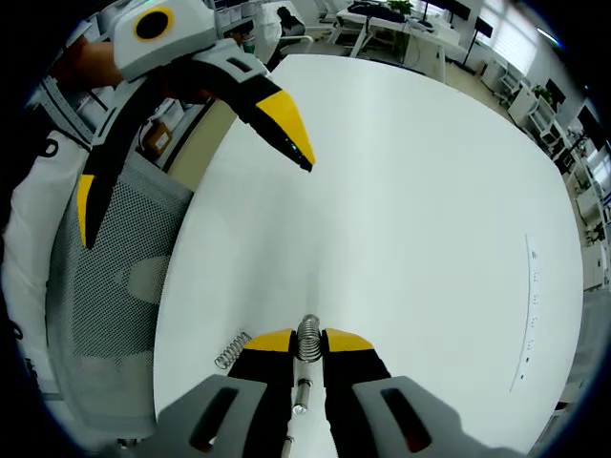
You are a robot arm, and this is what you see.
Where along the depth axis is the spring @ (307, 334), counting from the camera, in meters? Use a full sentence.
The camera sees the spring @ (307, 334) at a depth of 0.105 m.
Distance of the spot at (255, 312) from the lens, in meters? Use a full sentence.
The range from the camera to the spot at (255, 312) is 0.198 m.
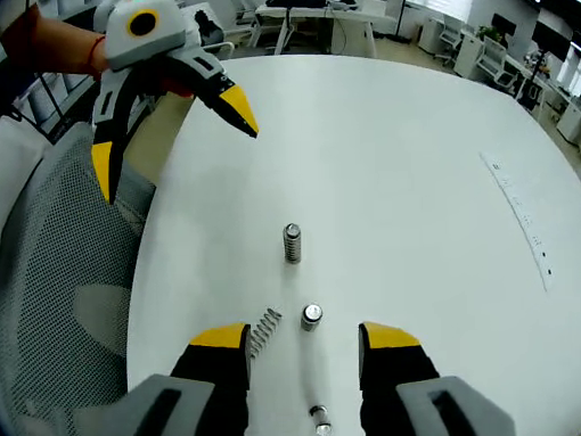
Where along the depth axis is the spot at (303, 296), counting from the camera, in meters? Use a full sentence.
The camera sees the spot at (303, 296) at a depth of 0.229 m.
Distance of the spot at (434, 64) from the lens, in meters? Use a full sentence.
The range from the camera to the spot at (434, 64) is 2.745 m.
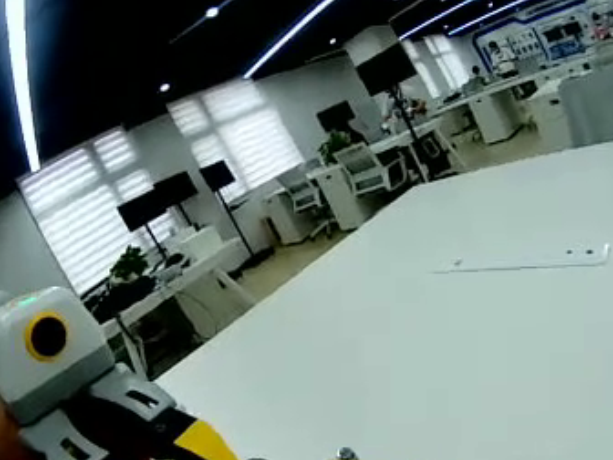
Where along the depth axis is the spot at (303, 451), counting from the camera, in meters? Use a full sentence.
The camera sees the spot at (303, 451) at a depth of 0.357 m.
Distance of the spot at (88, 209) from the lens, in meters? Use a full sentence.
The range from the camera to the spot at (88, 209) is 4.230 m.
